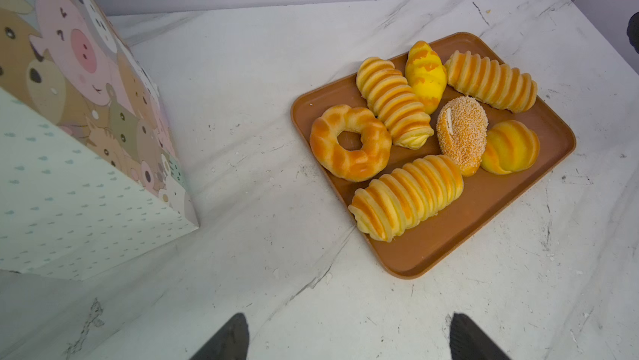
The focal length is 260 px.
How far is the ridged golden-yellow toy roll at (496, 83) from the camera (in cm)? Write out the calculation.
Actual size ≈ 14.8 cm
Endpoints: (445, 64), (535, 99)
Size in pixels = √((535 - 445)² + (99 - 64)²) = 97 px
Depth = focal length · actual size / size in pixels = 260 · 14.8 / 97 = 39.7 cm
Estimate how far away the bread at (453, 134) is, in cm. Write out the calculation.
Actual size ≈ 5.9 cm
Endpoints: (437, 133), (485, 138)
Size in pixels = √((485 - 437)² + (138 - 133)²) = 48 px
Depth = focal length · actual size / size in pixels = 260 · 5.9 / 48 = 32.0 cm
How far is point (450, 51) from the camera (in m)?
0.457
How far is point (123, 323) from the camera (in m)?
0.238
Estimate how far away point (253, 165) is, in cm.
31.9
